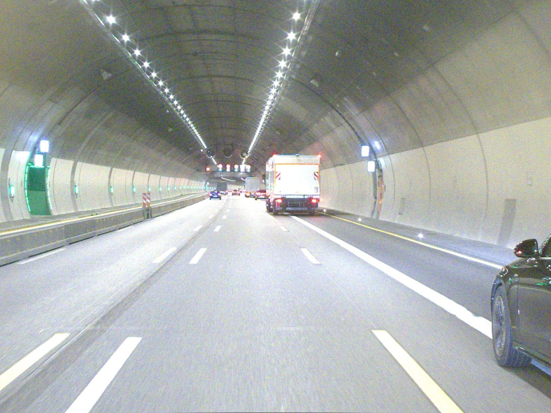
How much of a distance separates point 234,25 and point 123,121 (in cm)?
2657

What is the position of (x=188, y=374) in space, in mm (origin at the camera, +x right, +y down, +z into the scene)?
(-705, 1349, 9524)

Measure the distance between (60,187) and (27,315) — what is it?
4819cm

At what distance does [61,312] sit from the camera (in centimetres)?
1392

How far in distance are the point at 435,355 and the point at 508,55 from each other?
1606 centimetres

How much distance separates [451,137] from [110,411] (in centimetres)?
3168

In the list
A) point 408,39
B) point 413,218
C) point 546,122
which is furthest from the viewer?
point 413,218

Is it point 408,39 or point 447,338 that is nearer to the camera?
point 447,338

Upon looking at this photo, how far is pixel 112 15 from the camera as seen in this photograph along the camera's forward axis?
4031cm

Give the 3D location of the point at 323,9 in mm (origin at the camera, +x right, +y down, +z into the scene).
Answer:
(1474, -6036, 36393)

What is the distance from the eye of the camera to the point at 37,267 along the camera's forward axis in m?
21.5

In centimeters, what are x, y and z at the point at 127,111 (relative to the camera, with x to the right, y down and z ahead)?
(-887, -563, 7042)

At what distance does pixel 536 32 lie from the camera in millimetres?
23111

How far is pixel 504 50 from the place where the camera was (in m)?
26.0

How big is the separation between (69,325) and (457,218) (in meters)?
27.4

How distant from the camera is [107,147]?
75.8m

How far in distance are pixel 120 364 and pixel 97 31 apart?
1345 inches

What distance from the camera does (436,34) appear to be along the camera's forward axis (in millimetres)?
30404

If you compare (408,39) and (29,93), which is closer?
(408,39)

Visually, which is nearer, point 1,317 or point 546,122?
point 1,317

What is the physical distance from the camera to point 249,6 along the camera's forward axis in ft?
137

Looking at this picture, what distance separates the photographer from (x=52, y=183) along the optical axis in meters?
60.3

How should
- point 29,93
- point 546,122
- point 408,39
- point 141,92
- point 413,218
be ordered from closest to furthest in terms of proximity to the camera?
1. point 546,122
2. point 408,39
3. point 29,93
4. point 413,218
5. point 141,92
